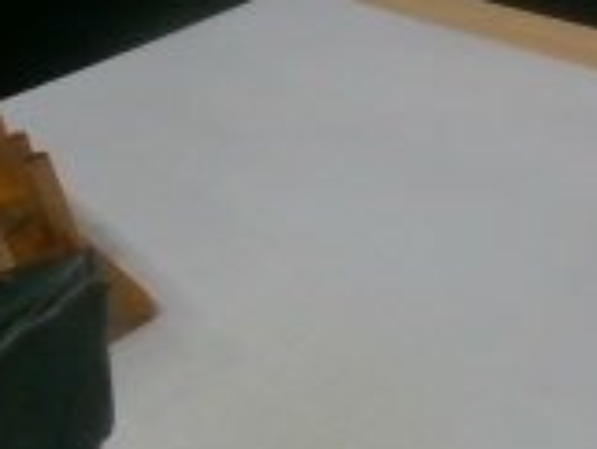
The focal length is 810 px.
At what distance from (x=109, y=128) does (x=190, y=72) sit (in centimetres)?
8.8

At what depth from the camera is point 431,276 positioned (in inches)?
14.48

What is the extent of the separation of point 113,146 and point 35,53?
755 mm

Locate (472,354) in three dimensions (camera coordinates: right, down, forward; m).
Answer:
(0.072, 0.053, 0.323)

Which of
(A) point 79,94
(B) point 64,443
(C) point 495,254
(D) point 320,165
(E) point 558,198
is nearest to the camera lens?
(B) point 64,443

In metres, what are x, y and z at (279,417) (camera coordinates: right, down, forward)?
(-0.006, 0.075, 0.315)

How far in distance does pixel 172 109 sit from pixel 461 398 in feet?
1.092

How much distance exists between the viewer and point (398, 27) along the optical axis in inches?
24.38

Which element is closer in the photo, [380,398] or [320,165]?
[380,398]

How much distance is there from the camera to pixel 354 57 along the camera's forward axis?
589mm

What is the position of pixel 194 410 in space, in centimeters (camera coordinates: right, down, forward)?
(-4.0, 7.4, 32.9)

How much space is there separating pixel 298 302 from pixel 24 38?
3.136 ft

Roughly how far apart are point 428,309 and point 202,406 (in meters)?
0.103

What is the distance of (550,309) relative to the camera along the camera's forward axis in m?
0.335

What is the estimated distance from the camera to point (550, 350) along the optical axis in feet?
1.034

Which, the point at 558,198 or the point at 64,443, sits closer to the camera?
the point at 64,443

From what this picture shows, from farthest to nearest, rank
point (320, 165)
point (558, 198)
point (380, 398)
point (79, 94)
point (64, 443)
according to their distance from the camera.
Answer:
point (79, 94) → point (320, 165) → point (558, 198) → point (380, 398) → point (64, 443)

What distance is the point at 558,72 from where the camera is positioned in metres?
0.517

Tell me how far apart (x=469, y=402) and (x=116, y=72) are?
0.429 metres

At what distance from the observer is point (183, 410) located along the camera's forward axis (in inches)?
12.98

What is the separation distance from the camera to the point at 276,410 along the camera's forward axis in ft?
1.049

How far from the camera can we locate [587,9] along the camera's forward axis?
1.596 meters

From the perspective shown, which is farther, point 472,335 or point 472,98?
point 472,98
